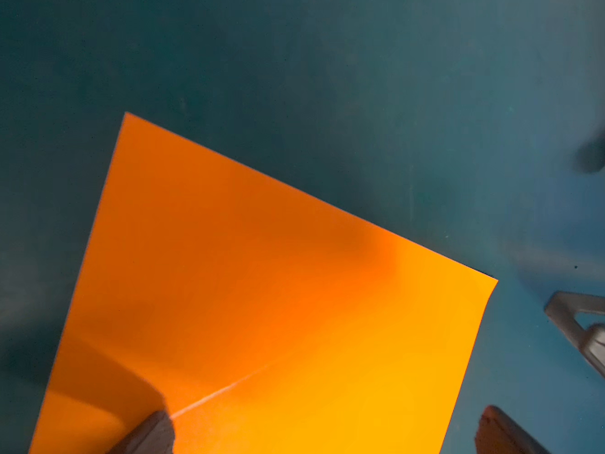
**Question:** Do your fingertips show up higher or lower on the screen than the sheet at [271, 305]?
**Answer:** lower

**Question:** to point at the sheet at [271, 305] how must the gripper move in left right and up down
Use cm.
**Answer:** left by 1.8 cm, up by 2.0 cm

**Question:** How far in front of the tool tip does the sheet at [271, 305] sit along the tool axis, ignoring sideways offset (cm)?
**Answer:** approximately 2.5 cm

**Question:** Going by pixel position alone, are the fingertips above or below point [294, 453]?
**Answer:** above

